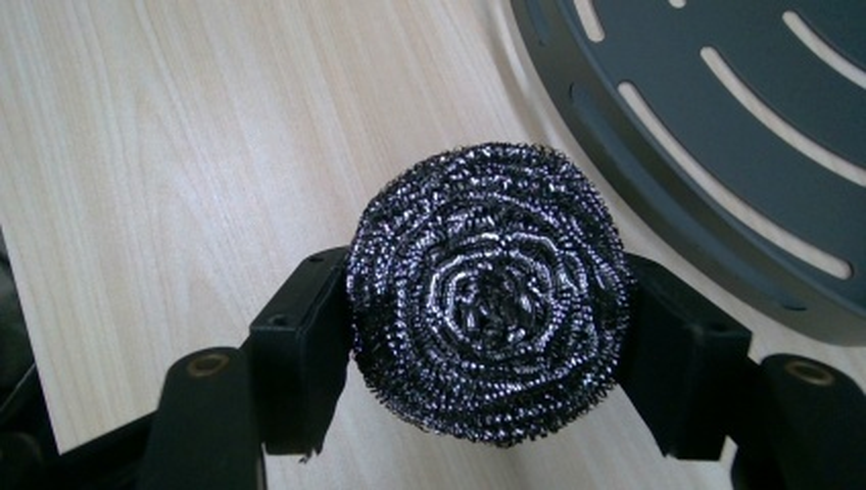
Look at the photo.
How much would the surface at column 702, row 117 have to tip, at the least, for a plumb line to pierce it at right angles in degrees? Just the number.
0
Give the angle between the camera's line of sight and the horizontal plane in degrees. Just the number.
82
